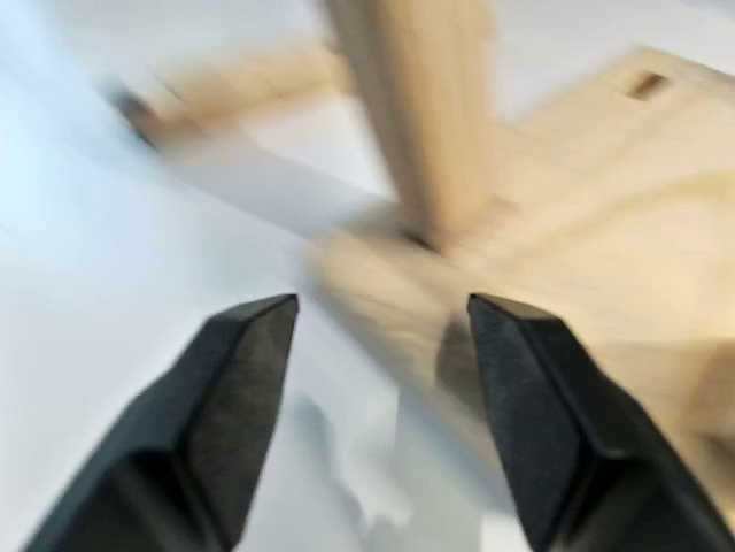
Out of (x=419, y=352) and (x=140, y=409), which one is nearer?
(x=140, y=409)

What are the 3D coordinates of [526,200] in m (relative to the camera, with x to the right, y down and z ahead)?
(0.059, -0.035, 0.132)

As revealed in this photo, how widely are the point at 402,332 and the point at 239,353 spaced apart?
0.181ft

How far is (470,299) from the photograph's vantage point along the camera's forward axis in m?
0.094

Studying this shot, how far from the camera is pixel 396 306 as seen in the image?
11.3 centimetres

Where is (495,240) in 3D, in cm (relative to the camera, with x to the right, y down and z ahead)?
(4.4, -1.8, 12.3)

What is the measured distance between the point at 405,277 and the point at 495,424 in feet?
0.181

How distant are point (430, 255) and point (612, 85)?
0.491ft

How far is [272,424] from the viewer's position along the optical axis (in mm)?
82

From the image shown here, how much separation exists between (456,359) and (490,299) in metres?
0.025

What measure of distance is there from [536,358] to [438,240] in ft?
0.224

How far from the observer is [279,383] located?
87 mm

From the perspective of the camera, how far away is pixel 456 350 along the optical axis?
0.105 m

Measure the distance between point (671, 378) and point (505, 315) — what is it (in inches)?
2.20

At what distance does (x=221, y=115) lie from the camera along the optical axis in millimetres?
213

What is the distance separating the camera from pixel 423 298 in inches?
4.47

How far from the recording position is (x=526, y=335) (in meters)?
0.068

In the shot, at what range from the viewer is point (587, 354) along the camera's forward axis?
0.063m

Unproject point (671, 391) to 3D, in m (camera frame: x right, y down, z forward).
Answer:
(0.079, 0.026, 0.091)

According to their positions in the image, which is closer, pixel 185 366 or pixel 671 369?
pixel 185 366
